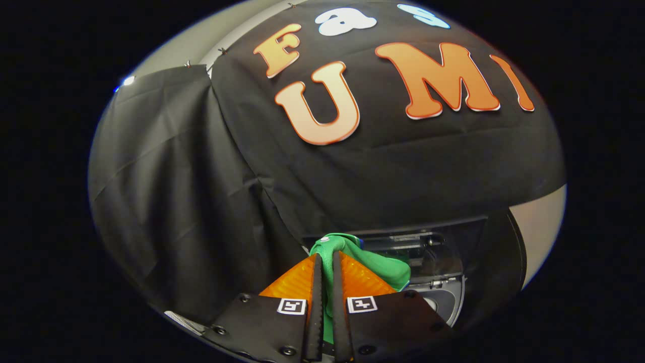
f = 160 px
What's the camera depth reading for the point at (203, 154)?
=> 54.6 centimeters
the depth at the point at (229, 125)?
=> 63.7 centimeters
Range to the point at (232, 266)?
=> 55.0 centimeters
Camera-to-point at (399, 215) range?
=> 61.5 centimeters
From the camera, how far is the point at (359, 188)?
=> 64.0 centimeters
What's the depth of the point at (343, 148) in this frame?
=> 58.3 centimeters
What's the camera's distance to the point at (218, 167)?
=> 59.4 centimeters
